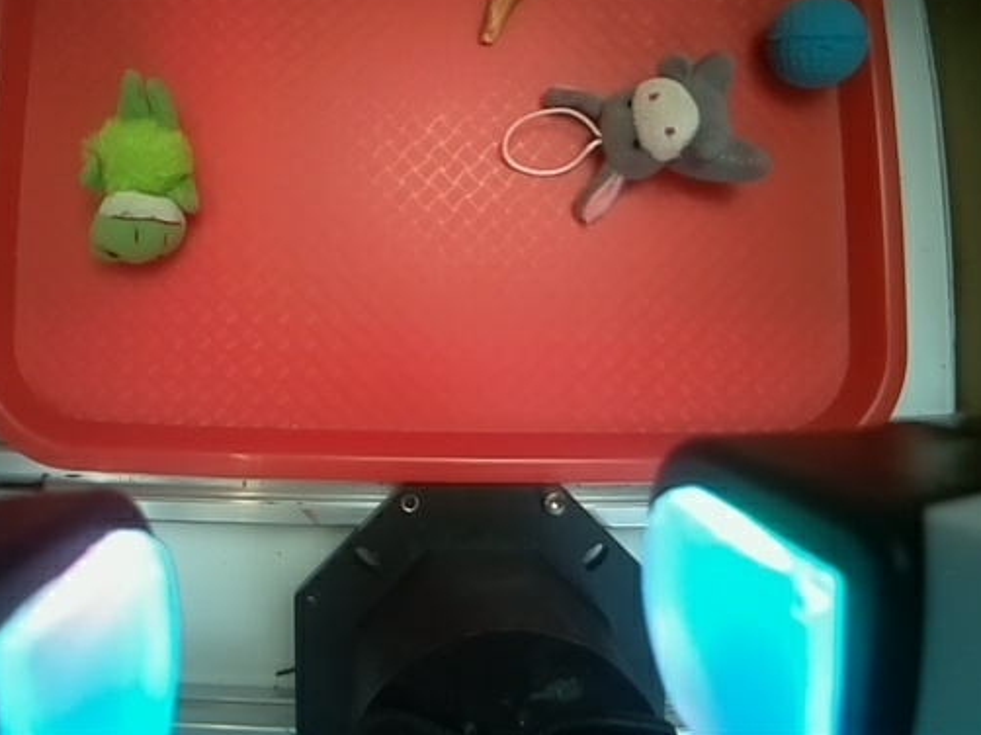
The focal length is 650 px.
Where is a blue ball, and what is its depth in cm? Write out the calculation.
Pixel: (817, 38)
Opposite edges: (768, 42), (868, 42)
Size in the image = 868 − 768 = 100 px
Real size ≈ 4.3 cm
Distance = focal length × real size ÷ size in the image = 650 × 4.3 ÷ 100 = 27.9 cm
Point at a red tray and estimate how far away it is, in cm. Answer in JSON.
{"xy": [409, 388], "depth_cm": 29.1}
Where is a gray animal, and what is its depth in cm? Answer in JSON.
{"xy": [665, 137], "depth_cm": 26.5}
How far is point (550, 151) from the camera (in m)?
0.299
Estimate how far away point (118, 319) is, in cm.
29.3
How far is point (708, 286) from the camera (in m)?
0.296
